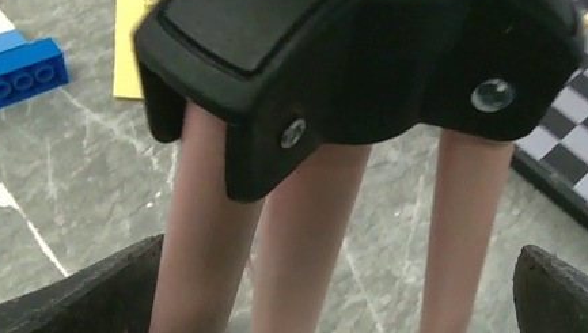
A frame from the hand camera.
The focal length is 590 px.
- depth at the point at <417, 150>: 48.6 centimeters
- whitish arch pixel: not in frame
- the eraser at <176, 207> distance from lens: not in the image
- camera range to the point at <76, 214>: 41.0 centimeters
